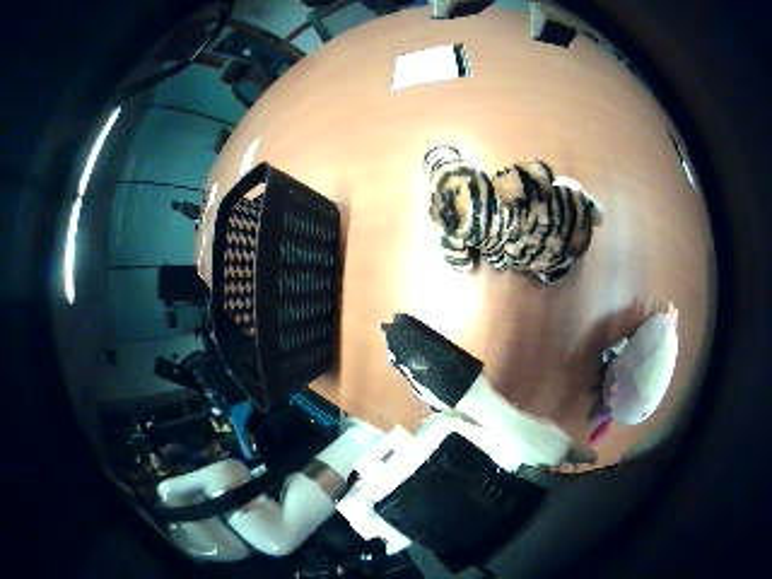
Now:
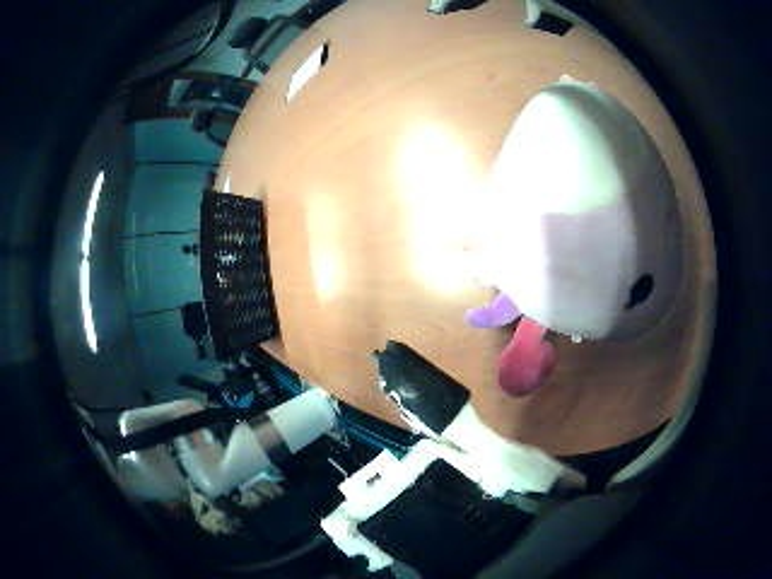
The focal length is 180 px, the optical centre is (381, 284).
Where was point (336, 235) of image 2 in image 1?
[489, 318]
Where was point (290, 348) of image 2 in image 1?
[345, 391]
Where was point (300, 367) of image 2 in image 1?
[358, 409]
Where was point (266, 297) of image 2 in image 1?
[326, 329]
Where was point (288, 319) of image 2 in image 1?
[359, 363]
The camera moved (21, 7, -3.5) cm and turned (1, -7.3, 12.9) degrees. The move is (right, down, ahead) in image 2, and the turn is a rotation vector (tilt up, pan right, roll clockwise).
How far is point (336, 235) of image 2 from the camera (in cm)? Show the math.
Match in image 1: (489, 318)
Lens distortion: too large to triangulate
Depth by eye ≈ 20.8 cm
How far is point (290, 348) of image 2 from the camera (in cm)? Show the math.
Match in image 1: (345, 391)
Lens distortion: too large to triangulate
Depth by eye ≈ 33.6 cm
